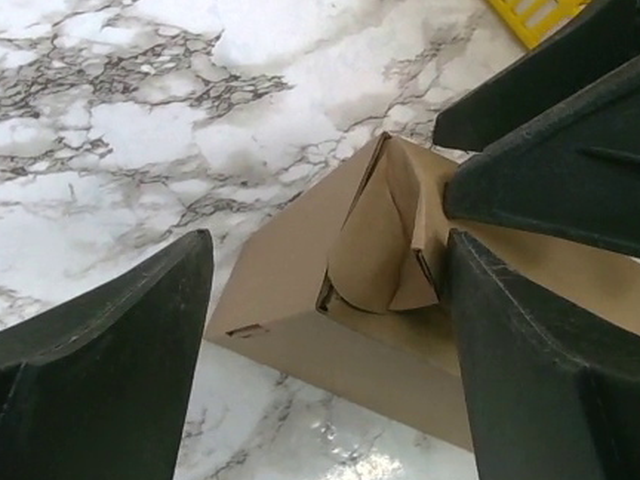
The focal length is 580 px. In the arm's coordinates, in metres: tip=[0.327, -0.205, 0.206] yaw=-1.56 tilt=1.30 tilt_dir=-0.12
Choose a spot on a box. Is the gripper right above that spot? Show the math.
Box: at (329, 300)
Going straight down, the gripper lands at: (195, 333)
Gap right in the image ≈ 0.007 m
Gap up in the image ≈ -0.010 m, ignoring height (the point only appears above the landing spot because of the viewpoint)
Image right, in the arm's axes = (cos(yaw), sin(yaw)) = (cos(-1.56), sin(-1.56)) = (0.011, -1.000)
Image up, in the arm's axes = (-sin(yaw), cos(yaw)) = (1.000, 0.011)
Move = gap right × image right + gap up × image up = 0.007 × (0.011, -1.000) + (-0.010) × (1.000, 0.011) = (-0.010, -0.007) m
Goal = tip + move = (0.327, -0.205) + (-0.010, -0.007) = (0.317, -0.212) m
Distance to move = √((-0.010)² + (-0.007)²) = 0.012 m
Lined up (within 0.02 m)? 0.012 < 0.02, so yes
